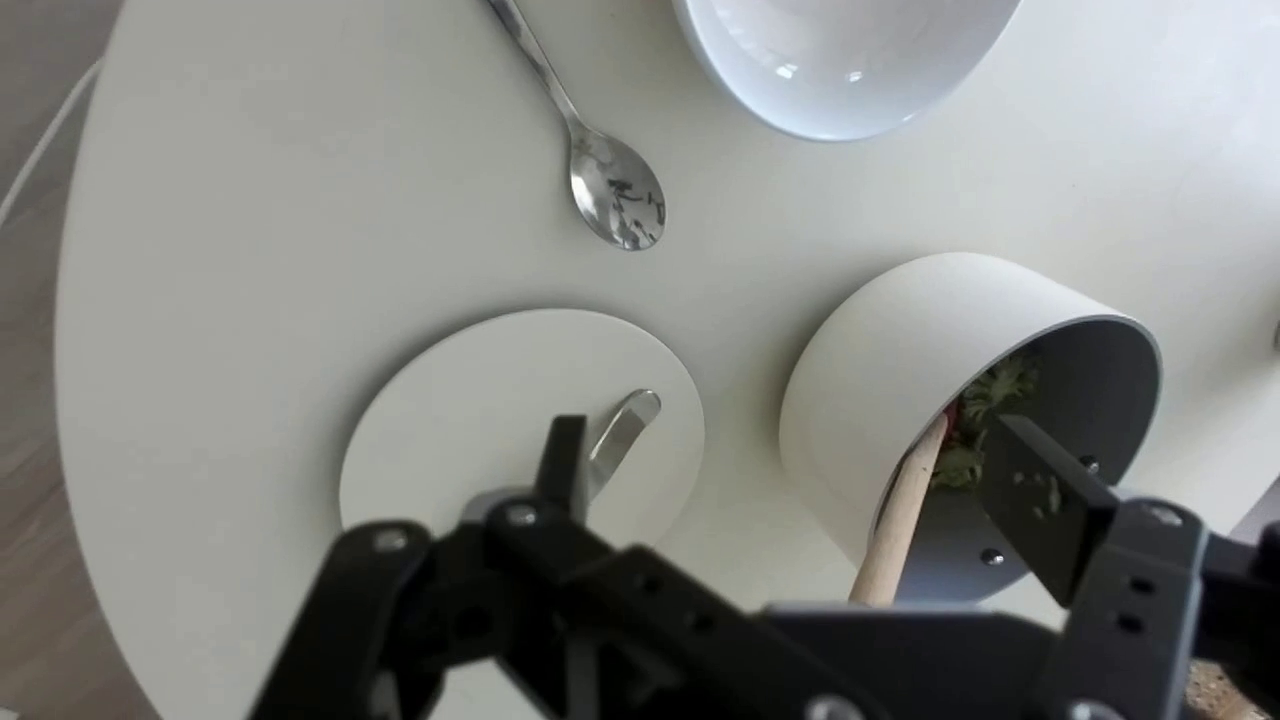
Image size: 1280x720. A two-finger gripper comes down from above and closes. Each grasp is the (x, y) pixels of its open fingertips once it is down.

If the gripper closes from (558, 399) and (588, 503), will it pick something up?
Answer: No

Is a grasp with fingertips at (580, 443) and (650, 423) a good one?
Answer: No

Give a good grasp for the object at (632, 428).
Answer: [[592, 413], [636, 451]]

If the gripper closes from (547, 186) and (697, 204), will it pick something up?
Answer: Yes

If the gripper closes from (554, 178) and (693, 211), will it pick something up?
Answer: Yes

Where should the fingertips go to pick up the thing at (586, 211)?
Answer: [[574, 208], [670, 178]]

